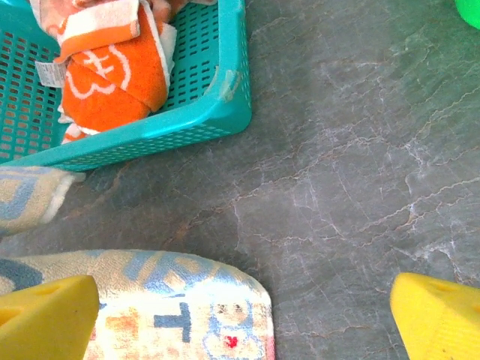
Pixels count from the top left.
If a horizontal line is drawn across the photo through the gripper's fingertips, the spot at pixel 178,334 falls below it.
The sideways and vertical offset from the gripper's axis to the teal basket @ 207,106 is 0.020 meters left and 0.036 meters up.
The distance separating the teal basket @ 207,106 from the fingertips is 0.105 meters.
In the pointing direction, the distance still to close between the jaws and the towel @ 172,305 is 0.119 meters.
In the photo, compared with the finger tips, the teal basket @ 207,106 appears higher.
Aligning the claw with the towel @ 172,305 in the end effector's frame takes 0.064 meters left and 0.148 meters down.
